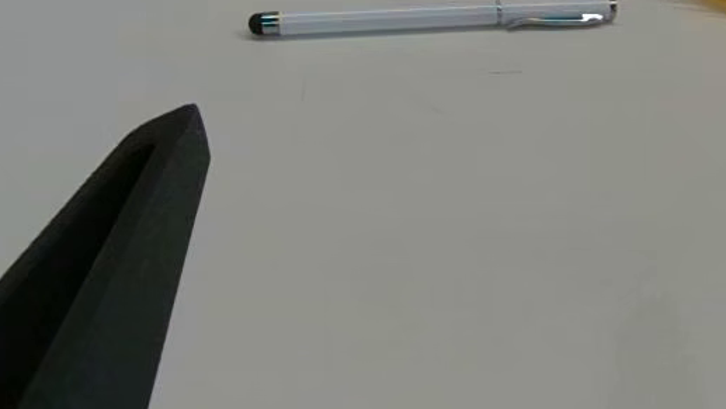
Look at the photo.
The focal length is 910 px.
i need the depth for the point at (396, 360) 0.232m or so.
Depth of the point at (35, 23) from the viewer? I'd estimate 0.348m.
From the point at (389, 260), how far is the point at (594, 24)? Estimated: 0.148m.
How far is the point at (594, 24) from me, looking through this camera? That's 0.344m.
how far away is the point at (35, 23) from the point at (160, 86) Approximately 0.065m.
